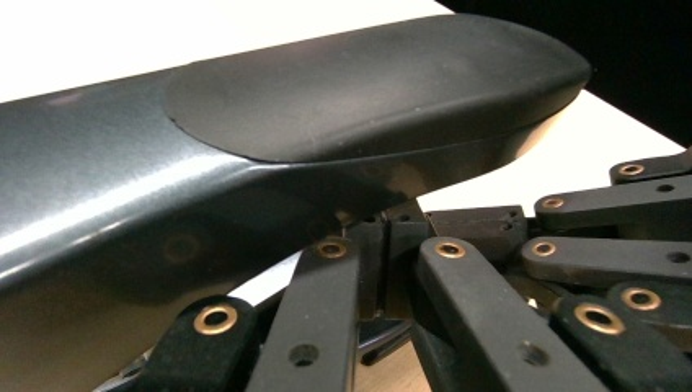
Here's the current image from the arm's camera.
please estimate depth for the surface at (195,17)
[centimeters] 26.8 centimeters from the camera.
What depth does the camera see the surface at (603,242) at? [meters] I'd estimate 0.078 meters.
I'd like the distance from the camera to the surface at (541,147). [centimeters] Somewhere near 24.1 centimeters.
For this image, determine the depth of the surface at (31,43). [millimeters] The depth is 200 millimeters.
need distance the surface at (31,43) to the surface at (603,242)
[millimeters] 283 millimeters
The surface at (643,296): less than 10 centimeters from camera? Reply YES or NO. YES
